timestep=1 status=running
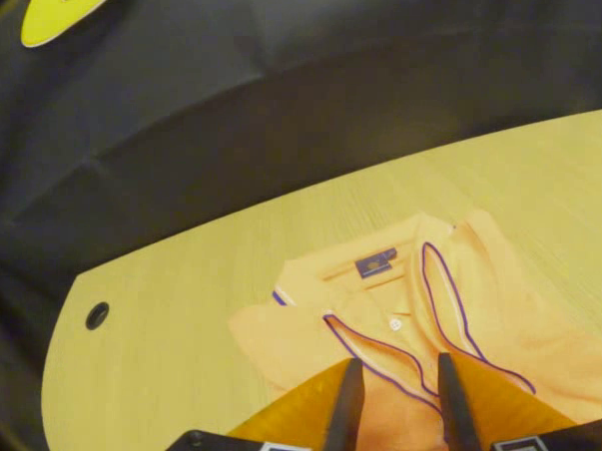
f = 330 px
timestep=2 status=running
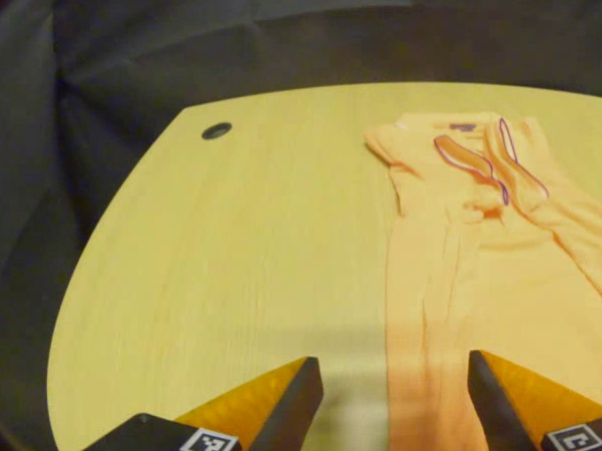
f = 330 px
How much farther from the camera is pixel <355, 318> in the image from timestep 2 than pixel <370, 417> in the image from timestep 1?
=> 0.078 m
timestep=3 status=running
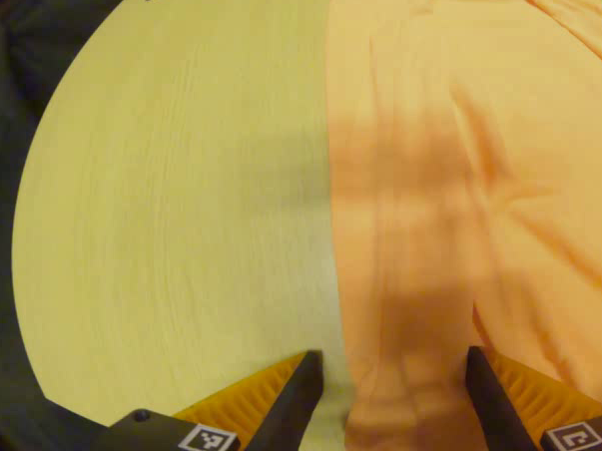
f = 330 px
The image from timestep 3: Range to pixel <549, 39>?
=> 0.148 m
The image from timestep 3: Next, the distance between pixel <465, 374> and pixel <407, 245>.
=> 0.079 m
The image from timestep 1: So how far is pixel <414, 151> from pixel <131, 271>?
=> 0.501 m
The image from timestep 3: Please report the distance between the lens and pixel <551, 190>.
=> 0.128 m
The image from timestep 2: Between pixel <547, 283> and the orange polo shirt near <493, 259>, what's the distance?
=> 0.055 m
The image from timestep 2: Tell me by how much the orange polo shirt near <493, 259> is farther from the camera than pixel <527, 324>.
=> 0.051 m
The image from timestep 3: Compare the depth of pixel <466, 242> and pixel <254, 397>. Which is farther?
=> pixel <466, 242>
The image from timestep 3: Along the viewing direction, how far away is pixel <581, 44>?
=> 0.139 m
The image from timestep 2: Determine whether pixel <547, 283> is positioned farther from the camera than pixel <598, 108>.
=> nope
